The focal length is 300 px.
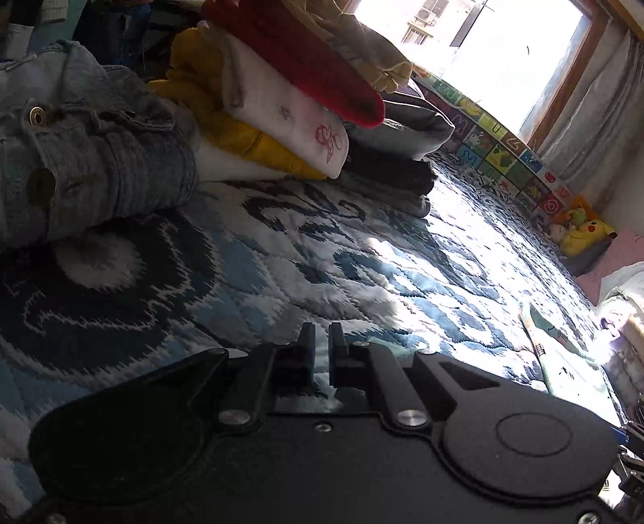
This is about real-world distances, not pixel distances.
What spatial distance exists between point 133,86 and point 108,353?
20.7 centimetres

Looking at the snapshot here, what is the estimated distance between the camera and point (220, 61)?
0.633 ft

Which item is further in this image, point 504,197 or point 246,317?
point 504,197

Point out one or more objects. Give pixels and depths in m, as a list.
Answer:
- quilt (282,258): 0.218 m

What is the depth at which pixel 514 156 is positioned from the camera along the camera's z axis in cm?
150.1

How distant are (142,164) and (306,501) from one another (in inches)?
6.83

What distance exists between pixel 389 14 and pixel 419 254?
1695 mm

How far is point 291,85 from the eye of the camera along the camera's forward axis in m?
0.206

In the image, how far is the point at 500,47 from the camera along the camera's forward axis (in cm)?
122.3

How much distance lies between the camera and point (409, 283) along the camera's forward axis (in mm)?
278

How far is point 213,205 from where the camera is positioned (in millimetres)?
220

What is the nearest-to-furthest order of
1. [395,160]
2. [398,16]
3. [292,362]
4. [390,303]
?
1. [292,362]
2. [390,303]
3. [395,160]
4. [398,16]

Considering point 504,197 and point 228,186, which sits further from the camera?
point 504,197

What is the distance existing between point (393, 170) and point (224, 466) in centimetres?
43.2

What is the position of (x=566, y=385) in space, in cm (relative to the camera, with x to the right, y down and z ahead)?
(33.2, 17.1, 28.2)

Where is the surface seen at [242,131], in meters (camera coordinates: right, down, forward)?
(-0.059, -0.093, 0.198)

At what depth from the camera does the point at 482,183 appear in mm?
1587

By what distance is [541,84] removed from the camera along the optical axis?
1280mm
